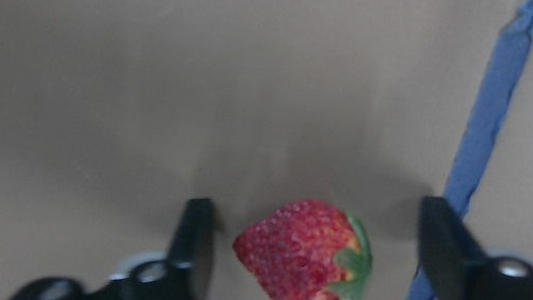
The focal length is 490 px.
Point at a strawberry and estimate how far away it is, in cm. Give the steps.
Pixel: (306, 255)
Edge pixels: (268, 294), (358, 220)
Span in the image = sqrt((358 - 268)^2 + (294 - 220)^2) = 117 px
Actual span ≈ 3.1 cm
Distance = focal length * actual span / span in the image = 490 * 3.1 / 117 = 13.0 cm
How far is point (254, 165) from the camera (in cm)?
14.2
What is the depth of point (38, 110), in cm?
13.5
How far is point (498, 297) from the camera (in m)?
0.10
